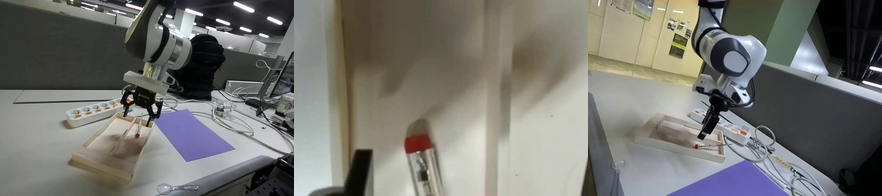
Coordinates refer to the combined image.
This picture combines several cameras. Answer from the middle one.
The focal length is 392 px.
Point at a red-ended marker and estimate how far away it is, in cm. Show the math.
Pixel: (429, 184)
Endpoints: (414, 190), (443, 184)
Apparent size = √((443 − 414)² + (190 − 184)²) = 30 px
True size ≈ 1.7 cm
Depth = focal length × true size / apparent size = 392 × 1.7 / 30 = 22.2 cm
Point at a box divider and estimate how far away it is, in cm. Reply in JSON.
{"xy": [493, 88], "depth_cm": 22.5}
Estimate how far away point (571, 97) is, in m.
0.233
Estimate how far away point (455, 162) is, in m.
0.232
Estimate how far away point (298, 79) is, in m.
0.213
